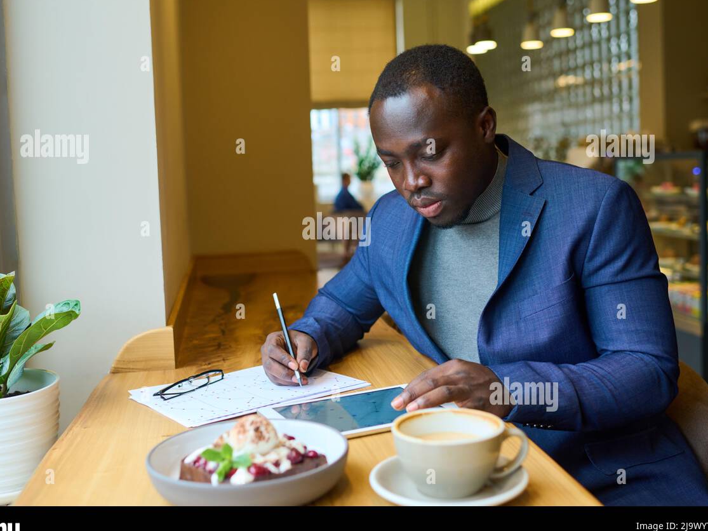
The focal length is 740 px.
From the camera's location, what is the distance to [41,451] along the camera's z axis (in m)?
1.30

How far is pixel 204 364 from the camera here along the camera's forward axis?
5.43 ft

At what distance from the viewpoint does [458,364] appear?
45.5 inches

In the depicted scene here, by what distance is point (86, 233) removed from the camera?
5.45 ft

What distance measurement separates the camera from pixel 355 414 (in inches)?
47.5

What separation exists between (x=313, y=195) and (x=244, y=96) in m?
0.60

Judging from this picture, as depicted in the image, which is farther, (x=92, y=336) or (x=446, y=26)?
(x=446, y=26)

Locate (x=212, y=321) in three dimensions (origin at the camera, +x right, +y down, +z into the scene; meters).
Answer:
(-0.43, 0.17, 2.23)

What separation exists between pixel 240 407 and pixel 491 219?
2.17 ft

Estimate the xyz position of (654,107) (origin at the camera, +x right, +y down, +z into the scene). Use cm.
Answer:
(275, -144, 684)

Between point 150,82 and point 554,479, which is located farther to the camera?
point 150,82

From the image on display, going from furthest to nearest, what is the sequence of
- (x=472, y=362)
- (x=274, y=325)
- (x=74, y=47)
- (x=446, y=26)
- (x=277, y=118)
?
1. (x=446, y=26)
2. (x=277, y=118)
3. (x=274, y=325)
4. (x=74, y=47)
5. (x=472, y=362)

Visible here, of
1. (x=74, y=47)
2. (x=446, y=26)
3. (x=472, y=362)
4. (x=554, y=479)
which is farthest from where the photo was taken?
(x=446, y=26)

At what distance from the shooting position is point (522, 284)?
1425mm

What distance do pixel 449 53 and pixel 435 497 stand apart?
0.93 meters

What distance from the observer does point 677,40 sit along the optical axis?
6721 millimetres

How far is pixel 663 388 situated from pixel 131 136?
1.19m

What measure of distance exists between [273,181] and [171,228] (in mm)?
1640

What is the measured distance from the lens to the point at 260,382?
145 cm

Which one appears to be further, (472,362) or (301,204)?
(301,204)

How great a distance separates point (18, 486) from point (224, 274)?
2171 millimetres

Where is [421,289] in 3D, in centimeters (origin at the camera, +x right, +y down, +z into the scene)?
(15, 5, 166)

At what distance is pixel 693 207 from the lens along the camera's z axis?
4.19 m
